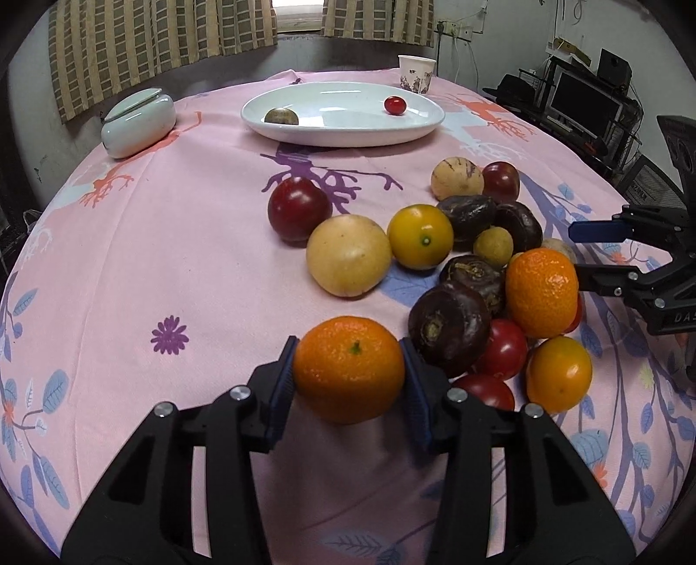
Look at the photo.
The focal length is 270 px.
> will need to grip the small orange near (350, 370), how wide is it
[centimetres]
4.3 cm.
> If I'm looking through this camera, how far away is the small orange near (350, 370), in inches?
3.5 in.
